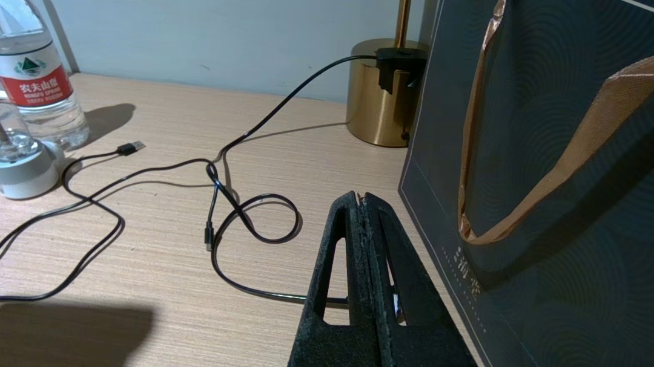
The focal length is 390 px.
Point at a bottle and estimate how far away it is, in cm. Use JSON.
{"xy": [6, 28], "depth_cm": 37.5}
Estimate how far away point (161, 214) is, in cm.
39.6
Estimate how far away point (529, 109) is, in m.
0.221
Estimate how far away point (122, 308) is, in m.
0.313
